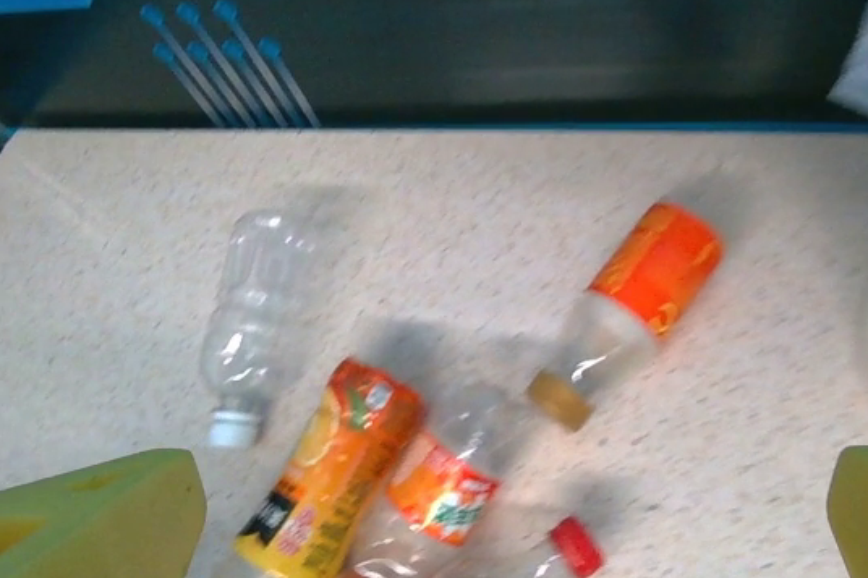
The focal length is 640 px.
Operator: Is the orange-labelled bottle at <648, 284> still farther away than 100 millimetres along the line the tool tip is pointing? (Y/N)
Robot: Y
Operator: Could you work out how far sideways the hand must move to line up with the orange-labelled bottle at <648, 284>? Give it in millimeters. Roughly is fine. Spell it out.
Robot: eighty-three millimetres to the right
